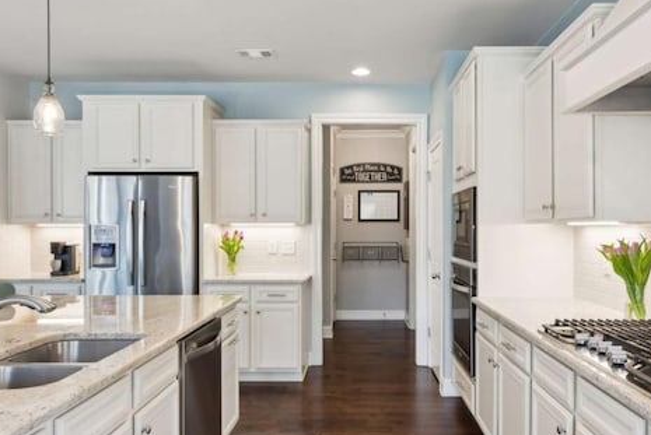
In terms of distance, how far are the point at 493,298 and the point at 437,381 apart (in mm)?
1403

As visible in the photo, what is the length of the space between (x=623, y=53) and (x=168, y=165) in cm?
360

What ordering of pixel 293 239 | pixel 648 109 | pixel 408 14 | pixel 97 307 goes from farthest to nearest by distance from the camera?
pixel 293 239 → pixel 408 14 → pixel 97 307 → pixel 648 109

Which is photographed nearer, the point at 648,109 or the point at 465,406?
the point at 648,109

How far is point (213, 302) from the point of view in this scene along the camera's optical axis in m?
2.87

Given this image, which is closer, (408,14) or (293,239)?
(408,14)

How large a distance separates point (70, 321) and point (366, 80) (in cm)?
340

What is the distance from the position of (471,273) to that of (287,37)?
212 centimetres

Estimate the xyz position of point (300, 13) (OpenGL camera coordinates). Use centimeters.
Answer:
(-16, 131, -341)

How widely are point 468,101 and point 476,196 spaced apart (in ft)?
2.18

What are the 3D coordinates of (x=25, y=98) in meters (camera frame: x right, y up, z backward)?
(-2.80, 1.11, -5.13)

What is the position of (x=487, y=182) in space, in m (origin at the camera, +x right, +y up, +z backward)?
(1.02, 0.22, -3.20)

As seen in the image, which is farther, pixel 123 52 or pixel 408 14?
pixel 123 52

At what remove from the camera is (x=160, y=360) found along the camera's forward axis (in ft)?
6.50

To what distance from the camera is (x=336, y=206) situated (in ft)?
24.6

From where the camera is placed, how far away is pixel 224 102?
16.6 feet

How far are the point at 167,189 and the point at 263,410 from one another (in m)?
1.92

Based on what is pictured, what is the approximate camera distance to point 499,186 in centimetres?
319

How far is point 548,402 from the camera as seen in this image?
6.16 ft

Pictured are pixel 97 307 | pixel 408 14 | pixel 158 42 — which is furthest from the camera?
pixel 158 42

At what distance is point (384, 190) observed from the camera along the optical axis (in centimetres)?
745

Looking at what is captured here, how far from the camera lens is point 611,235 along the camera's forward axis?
2.63m

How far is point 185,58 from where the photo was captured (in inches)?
171
